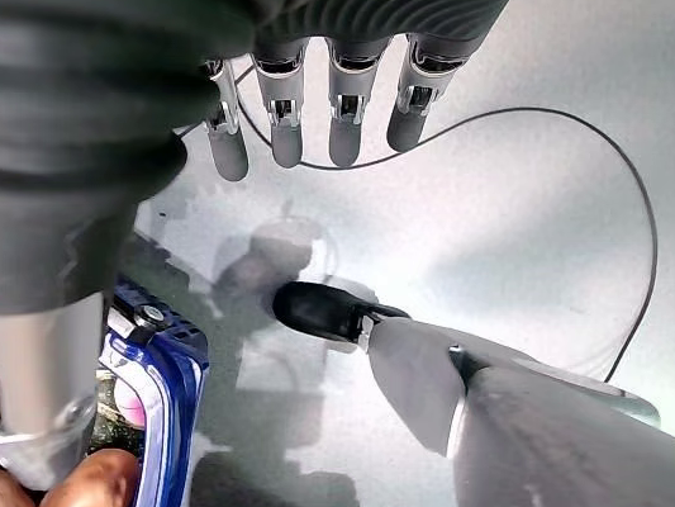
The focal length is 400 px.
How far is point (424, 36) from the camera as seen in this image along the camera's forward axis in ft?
0.328

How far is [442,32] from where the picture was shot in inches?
3.54

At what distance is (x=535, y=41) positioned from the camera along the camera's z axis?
2.053 feet

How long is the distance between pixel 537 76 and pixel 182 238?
22.36 inches

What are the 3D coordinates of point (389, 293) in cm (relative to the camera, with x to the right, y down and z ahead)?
(7.4, 5.7, 58.9)

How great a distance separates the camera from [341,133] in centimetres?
16.9

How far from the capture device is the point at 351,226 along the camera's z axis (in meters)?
0.587

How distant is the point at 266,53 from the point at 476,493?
168mm

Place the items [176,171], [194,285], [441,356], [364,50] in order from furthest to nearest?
[194,285]
[441,356]
[364,50]
[176,171]

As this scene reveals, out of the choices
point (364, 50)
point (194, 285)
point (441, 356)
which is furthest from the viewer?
point (194, 285)

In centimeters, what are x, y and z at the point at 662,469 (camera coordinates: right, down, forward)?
(8.7, 5.8, 11.5)

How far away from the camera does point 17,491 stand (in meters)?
0.322

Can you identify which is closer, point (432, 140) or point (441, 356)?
point (441, 356)

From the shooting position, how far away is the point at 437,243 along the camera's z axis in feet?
1.964

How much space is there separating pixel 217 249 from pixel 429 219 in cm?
30.9

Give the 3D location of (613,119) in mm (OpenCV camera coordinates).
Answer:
(409, -199, 637)

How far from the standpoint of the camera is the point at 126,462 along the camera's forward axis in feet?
1.156

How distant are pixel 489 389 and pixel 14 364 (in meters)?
0.173

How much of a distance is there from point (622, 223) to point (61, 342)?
739mm

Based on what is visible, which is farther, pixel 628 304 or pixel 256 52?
pixel 628 304

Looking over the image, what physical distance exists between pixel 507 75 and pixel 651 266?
1.164 ft

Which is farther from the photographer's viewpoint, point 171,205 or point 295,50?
point 171,205

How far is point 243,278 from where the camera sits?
55.8 centimetres
